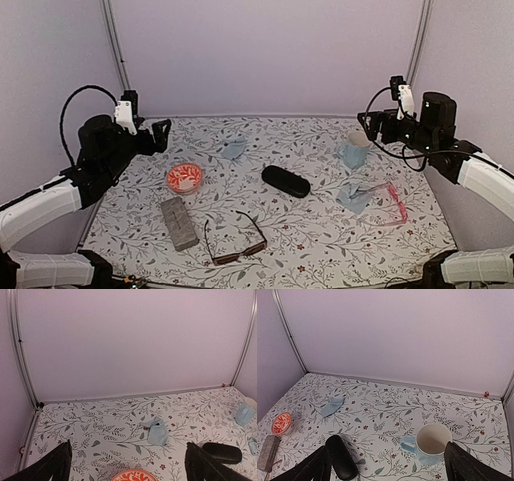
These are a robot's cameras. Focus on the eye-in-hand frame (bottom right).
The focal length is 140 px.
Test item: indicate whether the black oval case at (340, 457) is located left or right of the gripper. Left!
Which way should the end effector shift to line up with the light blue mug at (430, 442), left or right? From what I can see, right.
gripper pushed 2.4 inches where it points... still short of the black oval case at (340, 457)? Yes.
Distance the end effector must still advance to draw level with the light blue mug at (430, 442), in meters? Around 0.159 meters to go.
